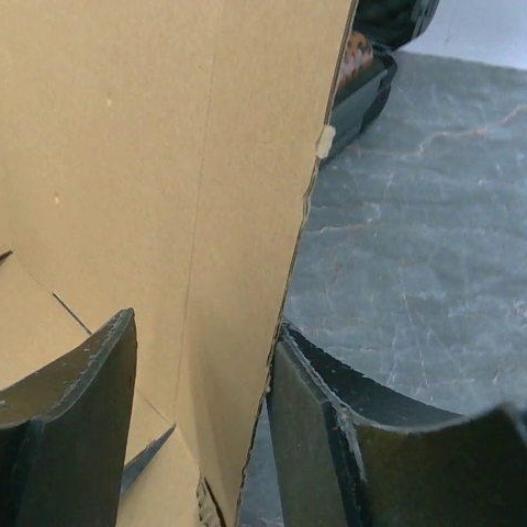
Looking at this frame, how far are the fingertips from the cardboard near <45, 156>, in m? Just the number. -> 0.137
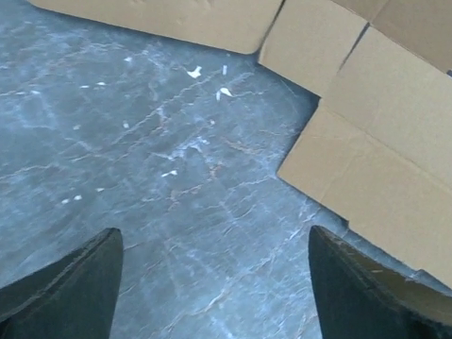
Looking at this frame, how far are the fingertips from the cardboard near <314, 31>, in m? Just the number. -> 0.191
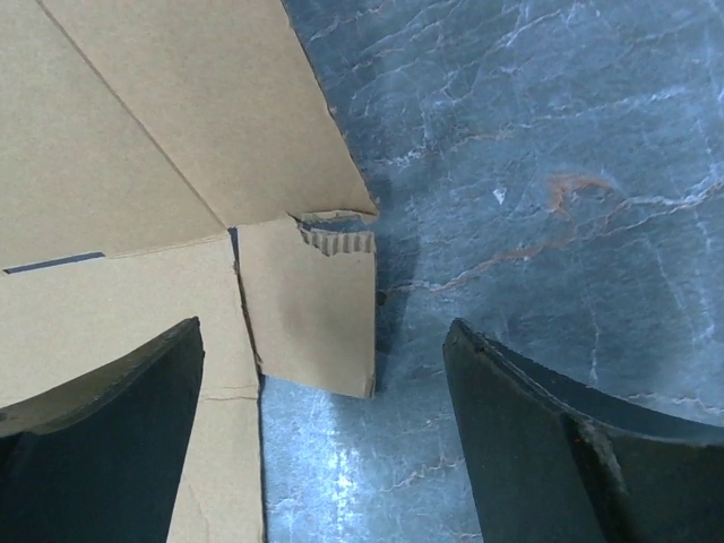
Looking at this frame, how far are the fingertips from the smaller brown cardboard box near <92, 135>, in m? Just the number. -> 0.092
